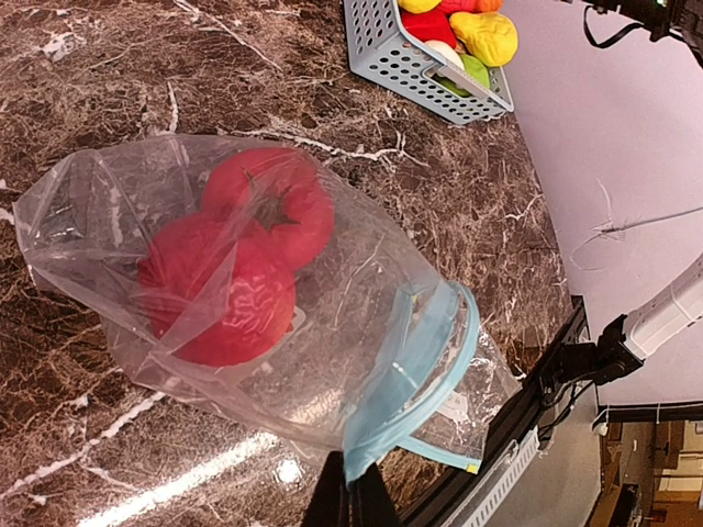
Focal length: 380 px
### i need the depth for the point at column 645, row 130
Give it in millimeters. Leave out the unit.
501

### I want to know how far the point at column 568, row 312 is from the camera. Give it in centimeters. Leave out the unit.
61.8

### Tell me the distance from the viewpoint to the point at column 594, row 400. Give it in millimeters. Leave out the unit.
675

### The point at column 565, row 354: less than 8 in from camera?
No

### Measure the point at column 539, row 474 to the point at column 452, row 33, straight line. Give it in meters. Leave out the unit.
0.642

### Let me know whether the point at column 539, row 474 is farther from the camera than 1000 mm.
No

